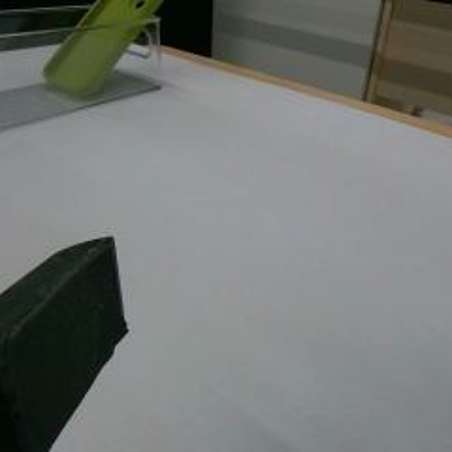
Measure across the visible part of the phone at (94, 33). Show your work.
Real span ≈ 4.7 cm
Opposite edges: (79, 22), (121, 53)
Span in pixels = √((121 - 79)² + (53 - 22)²) = 52 px
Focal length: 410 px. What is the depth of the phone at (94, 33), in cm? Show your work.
Depth = focal length · real span / span in pixels = 410 · 4.7 / 52 = 37.1 cm
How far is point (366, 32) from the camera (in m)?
1.42
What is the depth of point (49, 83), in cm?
38.0
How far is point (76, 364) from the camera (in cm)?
7.6
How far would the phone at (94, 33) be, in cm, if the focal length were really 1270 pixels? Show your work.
Depth = focal length · real span / span in pixels = 1270 · 4.7 / 52 = 114.8 cm
